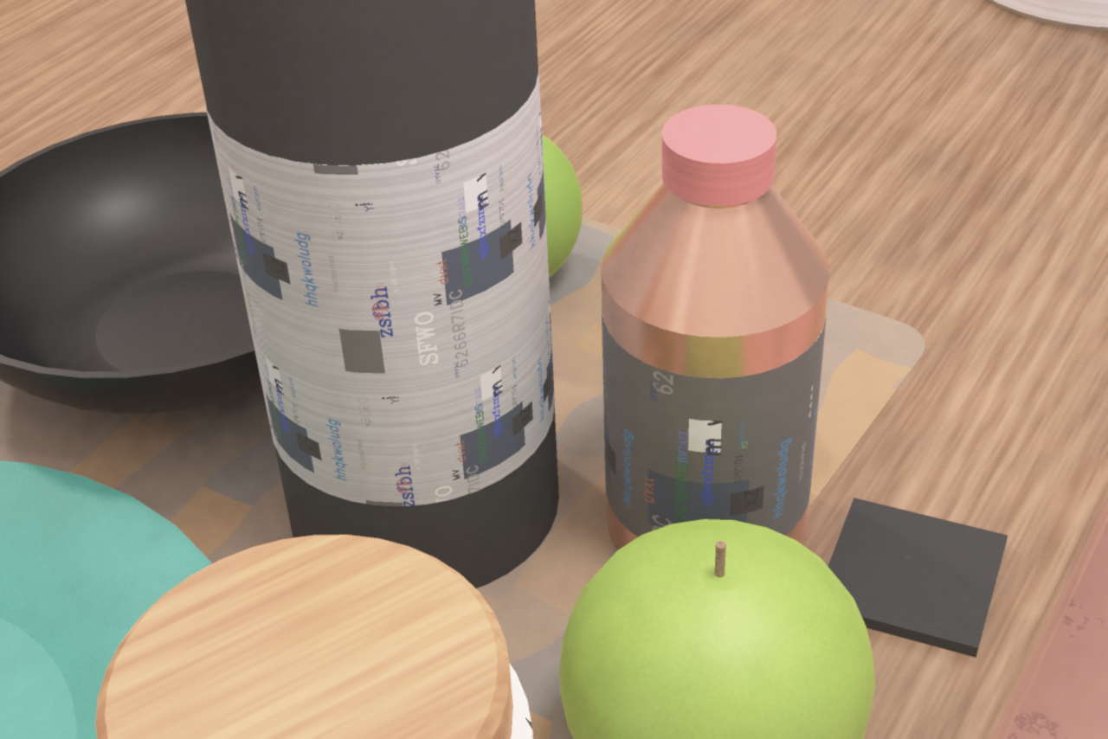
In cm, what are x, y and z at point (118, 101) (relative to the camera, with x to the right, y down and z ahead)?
(-20.2, -12.4, 72.8)

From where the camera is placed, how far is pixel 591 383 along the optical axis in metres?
0.556

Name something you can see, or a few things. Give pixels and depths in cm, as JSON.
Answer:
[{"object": "bottle", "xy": [712, 338], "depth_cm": 41.6}, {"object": "tile", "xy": [918, 575], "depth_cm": 47.5}]

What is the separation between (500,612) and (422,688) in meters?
0.205

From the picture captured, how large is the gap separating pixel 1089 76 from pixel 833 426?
27.7 cm

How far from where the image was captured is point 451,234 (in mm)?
401

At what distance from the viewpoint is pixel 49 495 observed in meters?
0.500

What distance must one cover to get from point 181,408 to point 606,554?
5.92 inches

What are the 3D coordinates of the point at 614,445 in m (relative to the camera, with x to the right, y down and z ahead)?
(0.018, 0.022, 0.465)

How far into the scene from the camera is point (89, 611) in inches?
18.44

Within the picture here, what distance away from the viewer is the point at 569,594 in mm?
479

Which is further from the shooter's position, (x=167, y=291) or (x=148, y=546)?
(x=167, y=291)

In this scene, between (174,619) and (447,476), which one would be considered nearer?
(174,619)

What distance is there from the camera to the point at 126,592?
18.51 inches

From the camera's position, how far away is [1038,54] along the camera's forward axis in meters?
0.730

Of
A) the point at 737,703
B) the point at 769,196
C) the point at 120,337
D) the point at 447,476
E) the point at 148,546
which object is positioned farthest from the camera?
the point at 120,337

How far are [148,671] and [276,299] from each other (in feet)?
0.528

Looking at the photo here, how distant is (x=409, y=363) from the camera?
1.381 feet
